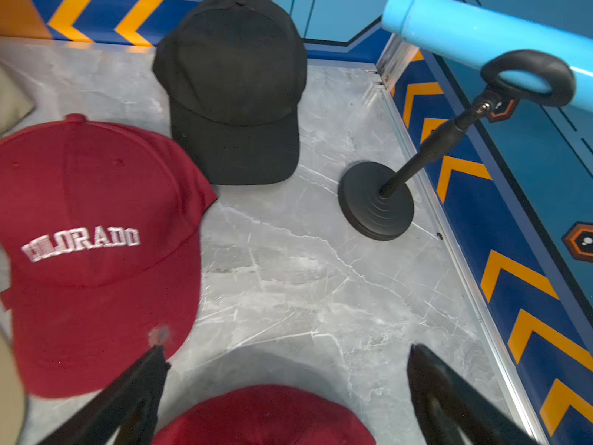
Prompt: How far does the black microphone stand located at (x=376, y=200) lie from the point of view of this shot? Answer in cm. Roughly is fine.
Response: 35 cm.

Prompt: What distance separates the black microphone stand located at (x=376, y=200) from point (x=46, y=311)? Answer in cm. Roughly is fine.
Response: 36 cm.

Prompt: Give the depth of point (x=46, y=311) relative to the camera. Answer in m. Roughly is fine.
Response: 0.20 m.

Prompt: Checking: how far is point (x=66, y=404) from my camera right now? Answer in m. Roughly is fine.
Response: 0.21 m.

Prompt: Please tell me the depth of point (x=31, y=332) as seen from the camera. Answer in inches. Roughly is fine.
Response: 8 in.

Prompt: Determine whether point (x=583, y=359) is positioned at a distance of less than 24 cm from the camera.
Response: No.

